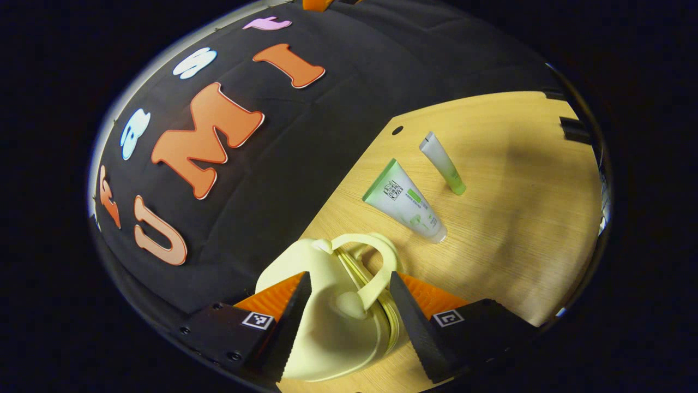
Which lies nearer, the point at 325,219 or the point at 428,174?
the point at 428,174

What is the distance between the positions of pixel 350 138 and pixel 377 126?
0.152m

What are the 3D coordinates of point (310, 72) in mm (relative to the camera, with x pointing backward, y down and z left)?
(-490, -554, 147)

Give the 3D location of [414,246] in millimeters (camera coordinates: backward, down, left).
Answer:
(-274, 95, -114)

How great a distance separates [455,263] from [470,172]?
0.635 feet

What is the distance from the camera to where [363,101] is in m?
0.626

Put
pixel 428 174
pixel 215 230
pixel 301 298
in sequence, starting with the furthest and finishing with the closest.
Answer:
pixel 215 230
pixel 428 174
pixel 301 298

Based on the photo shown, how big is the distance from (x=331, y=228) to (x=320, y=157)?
0.993 feet

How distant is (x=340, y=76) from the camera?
54.0 cm

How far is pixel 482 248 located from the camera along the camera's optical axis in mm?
179

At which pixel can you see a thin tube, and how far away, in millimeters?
(443, 164), 206 millimeters

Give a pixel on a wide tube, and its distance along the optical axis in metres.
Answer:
(404,202), 0.175 metres

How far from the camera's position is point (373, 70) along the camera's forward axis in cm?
58.3

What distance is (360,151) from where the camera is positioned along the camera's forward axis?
69.4cm

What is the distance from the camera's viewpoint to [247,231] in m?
0.566

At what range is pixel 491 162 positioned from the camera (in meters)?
0.240

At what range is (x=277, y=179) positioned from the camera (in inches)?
22.74

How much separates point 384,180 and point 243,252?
26.40 inches

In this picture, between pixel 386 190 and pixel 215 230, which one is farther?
pixel 215 230

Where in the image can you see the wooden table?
(518, 229)
